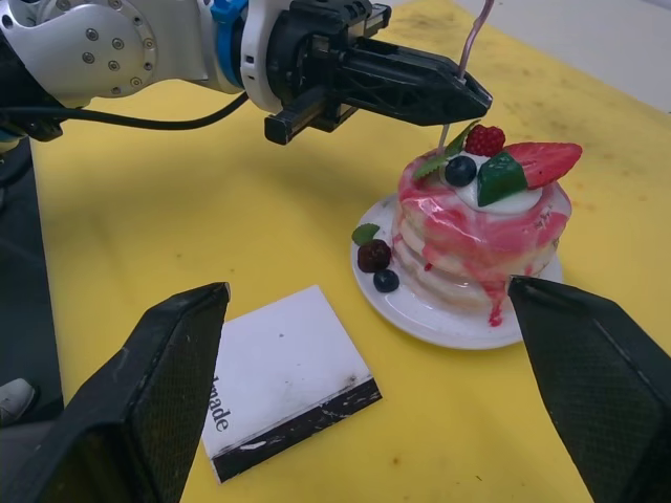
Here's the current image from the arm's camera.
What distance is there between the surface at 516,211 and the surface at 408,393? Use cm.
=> 10.1
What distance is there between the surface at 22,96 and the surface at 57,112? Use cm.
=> 1.6
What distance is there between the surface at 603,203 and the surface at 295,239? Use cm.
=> 21.9
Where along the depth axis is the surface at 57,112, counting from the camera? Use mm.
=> 213
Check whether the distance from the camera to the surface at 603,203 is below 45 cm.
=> Yep
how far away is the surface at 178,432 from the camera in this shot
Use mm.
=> 71
